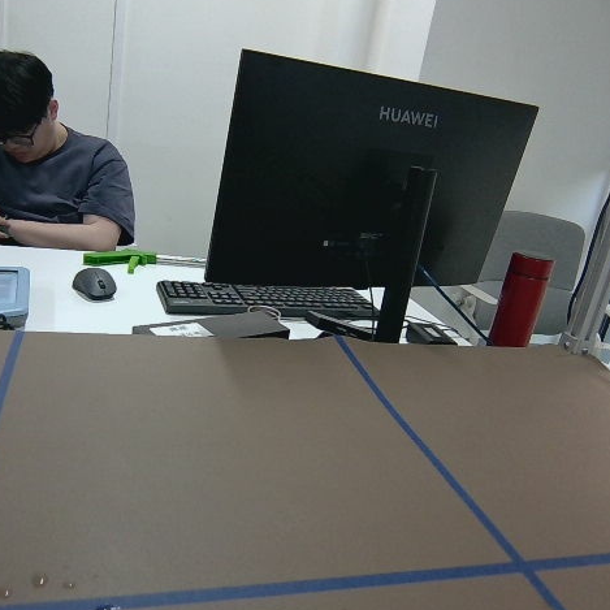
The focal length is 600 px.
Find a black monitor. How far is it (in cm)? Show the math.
Pixel: (316, 208)
Opposite edges: (348, 284), (390, 78)
Span in the image = √((390 - 348)² + (284 - 78)²) = 210 px
Real span ≈ 31.1 cm
Distance from the camera = focal length × real span / span in the image = 600 × 31.1 / 210 = 88.9 cm
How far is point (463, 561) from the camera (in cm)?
44.6
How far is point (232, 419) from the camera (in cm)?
58.7
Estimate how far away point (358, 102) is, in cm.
83.2
